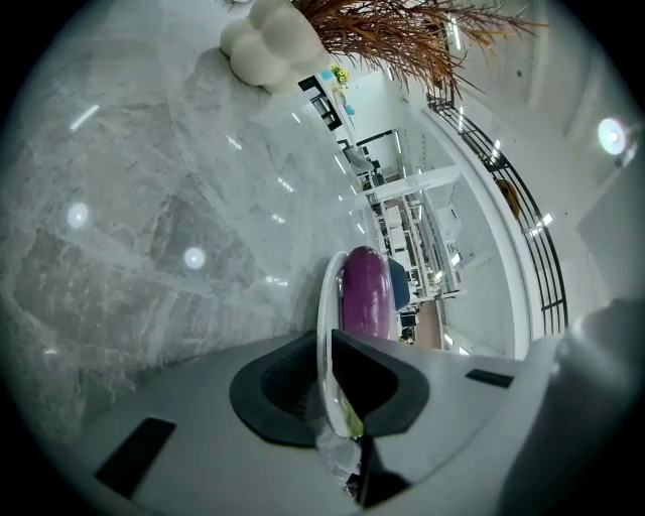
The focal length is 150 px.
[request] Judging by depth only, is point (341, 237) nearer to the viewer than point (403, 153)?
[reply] Yep.
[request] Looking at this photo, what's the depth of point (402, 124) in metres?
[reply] About 4.18m.
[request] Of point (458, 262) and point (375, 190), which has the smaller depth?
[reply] Point (375, 190).
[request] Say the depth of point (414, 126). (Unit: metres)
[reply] About 3.60m.
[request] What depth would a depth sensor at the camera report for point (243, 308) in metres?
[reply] About 0.07m.
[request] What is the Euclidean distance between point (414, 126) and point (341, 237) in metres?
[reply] About 6.10m.
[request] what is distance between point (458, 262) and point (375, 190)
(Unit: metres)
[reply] About 3.01m.
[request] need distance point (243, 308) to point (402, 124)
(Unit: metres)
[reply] About 7.02m.
